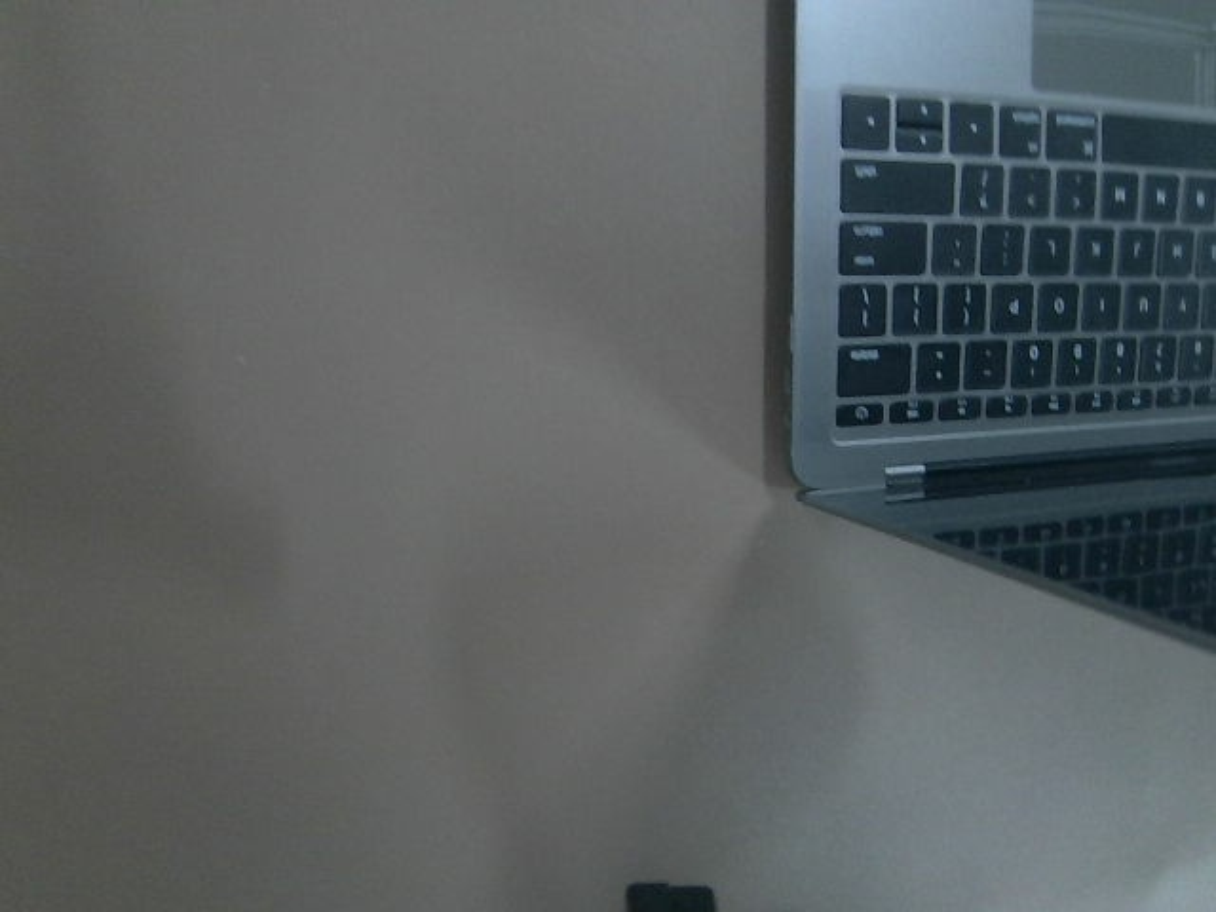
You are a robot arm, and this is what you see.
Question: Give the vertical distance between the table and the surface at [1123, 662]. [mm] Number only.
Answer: 0

